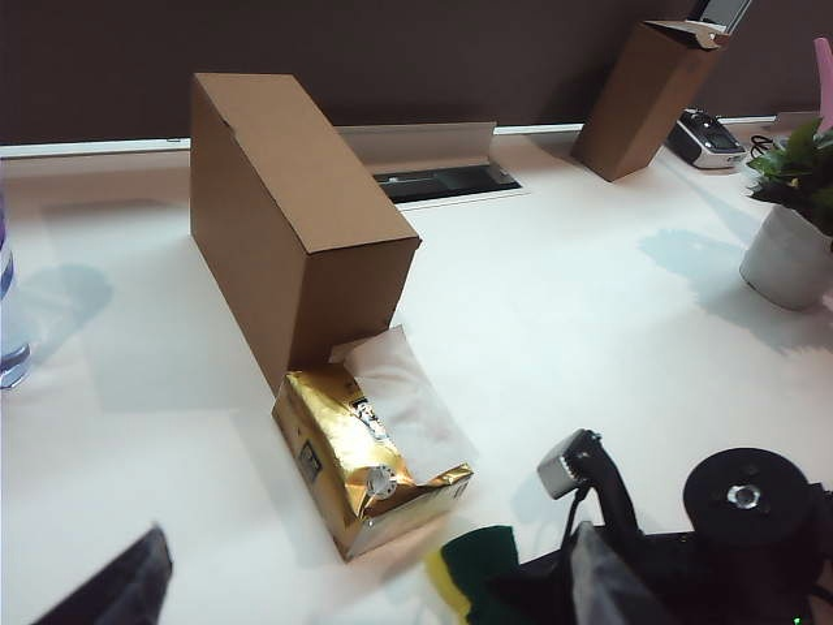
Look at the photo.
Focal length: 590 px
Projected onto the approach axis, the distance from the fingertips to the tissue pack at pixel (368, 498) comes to 22.7 centimetres.
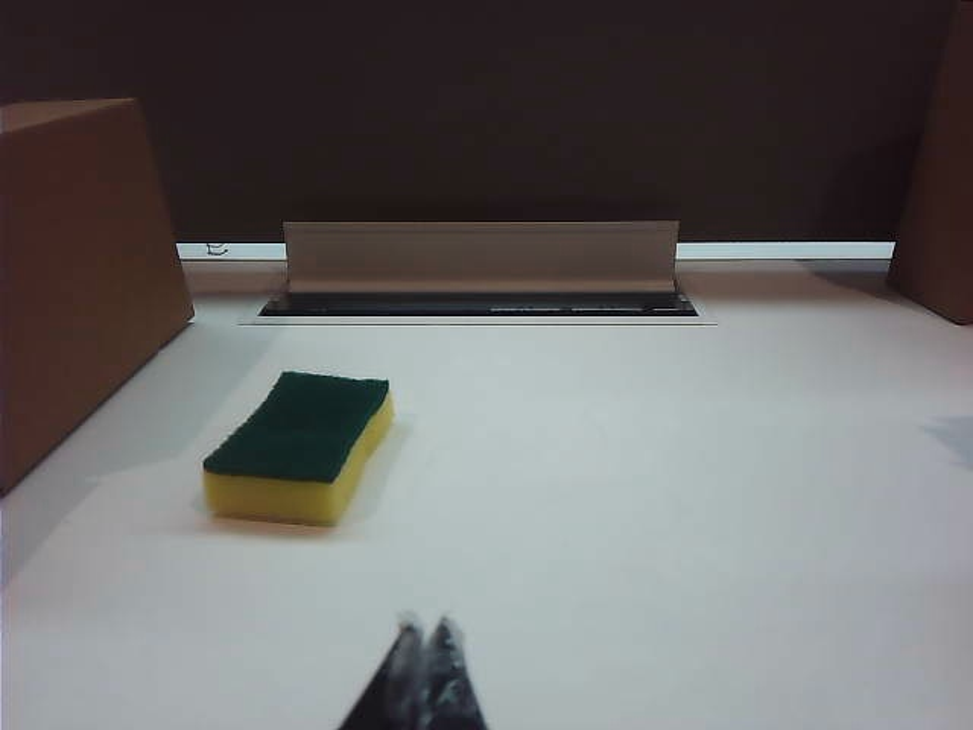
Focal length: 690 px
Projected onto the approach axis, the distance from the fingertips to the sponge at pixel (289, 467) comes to 20.5 centimetres.
